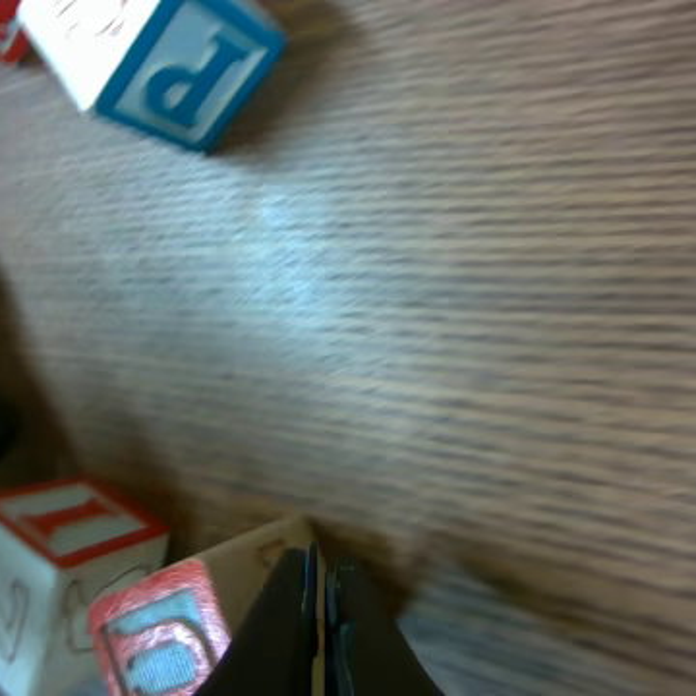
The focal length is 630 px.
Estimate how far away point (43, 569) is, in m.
0.11
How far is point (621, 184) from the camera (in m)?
0.09
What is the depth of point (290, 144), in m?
0.12
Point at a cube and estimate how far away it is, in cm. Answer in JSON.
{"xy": [159, 60], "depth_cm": 10.7}
